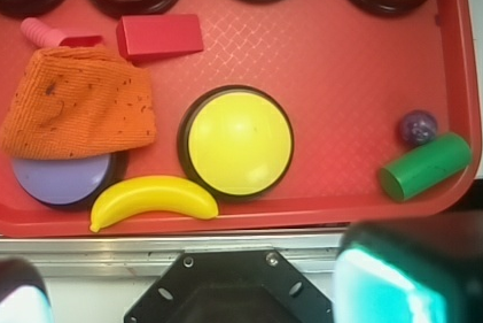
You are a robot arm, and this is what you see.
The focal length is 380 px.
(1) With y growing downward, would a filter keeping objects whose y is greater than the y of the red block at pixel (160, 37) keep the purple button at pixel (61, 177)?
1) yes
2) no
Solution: 1)
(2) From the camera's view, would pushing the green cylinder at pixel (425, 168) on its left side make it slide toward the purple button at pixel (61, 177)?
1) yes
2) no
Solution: 2)
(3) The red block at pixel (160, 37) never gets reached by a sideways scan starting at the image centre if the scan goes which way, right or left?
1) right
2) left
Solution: 1)
